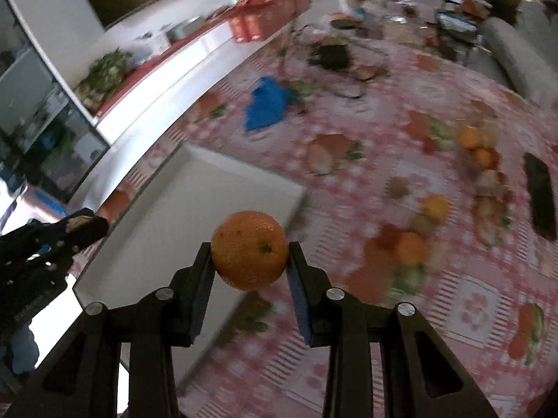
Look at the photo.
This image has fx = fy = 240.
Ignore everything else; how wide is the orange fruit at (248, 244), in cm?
3.6

